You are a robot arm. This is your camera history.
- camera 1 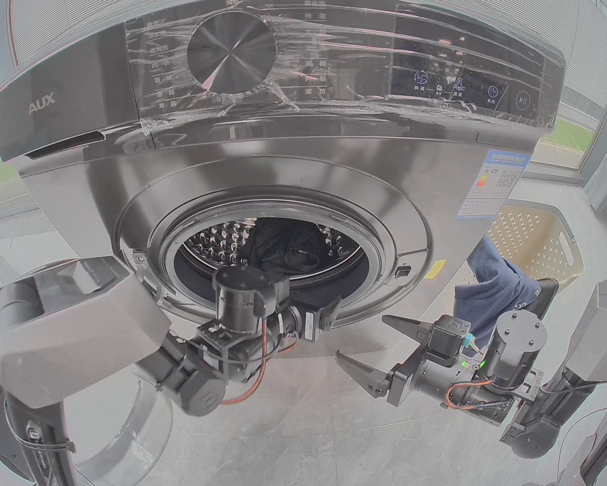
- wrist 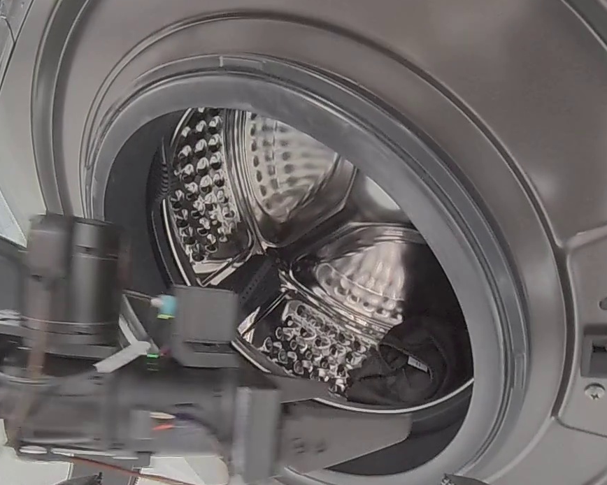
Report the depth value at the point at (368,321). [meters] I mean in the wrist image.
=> about 0.535 m
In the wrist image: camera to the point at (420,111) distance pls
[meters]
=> about 0.117 m
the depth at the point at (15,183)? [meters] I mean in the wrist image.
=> about 0.313 m
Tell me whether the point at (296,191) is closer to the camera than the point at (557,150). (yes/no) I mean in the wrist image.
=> no
